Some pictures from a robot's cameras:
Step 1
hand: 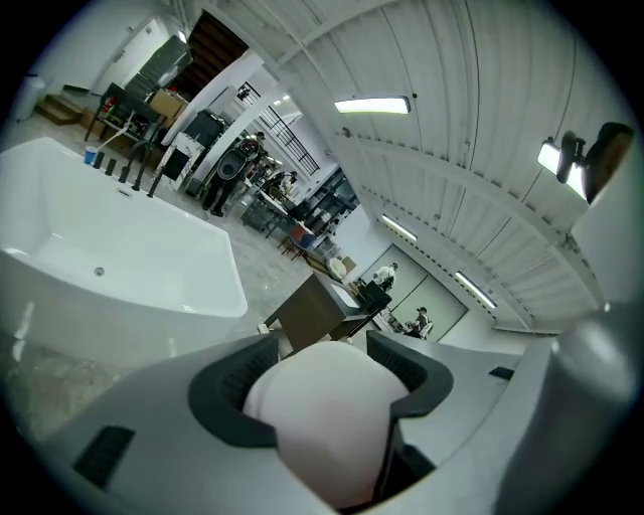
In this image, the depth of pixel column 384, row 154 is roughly 2.1 metres.
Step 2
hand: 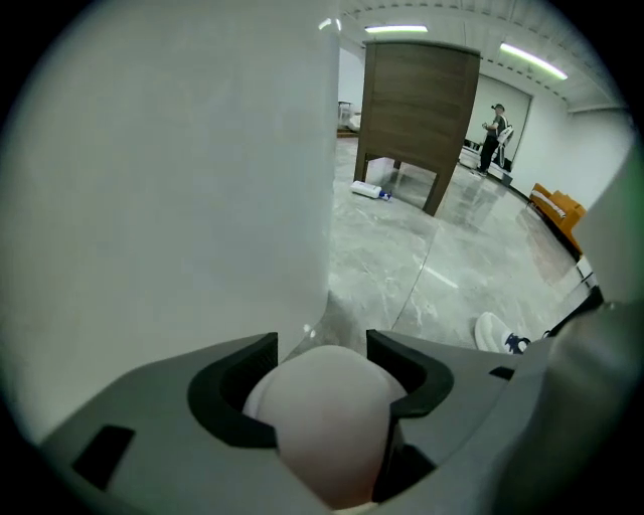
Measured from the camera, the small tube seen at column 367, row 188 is 0.7 metres away.
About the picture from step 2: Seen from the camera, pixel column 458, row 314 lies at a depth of 0.3 metres.
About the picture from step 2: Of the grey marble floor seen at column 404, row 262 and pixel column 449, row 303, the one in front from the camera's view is pixel column 449, row 303.
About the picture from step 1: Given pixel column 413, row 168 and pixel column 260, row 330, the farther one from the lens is pixel column 413, row 168.
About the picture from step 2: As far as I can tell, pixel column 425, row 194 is 0.8 metres from the camera.
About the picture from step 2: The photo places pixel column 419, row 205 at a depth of 0.7 metres.
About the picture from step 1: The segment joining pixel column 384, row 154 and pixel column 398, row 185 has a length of 1.0 metres.
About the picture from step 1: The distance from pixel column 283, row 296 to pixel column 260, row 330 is 0.9 metres.
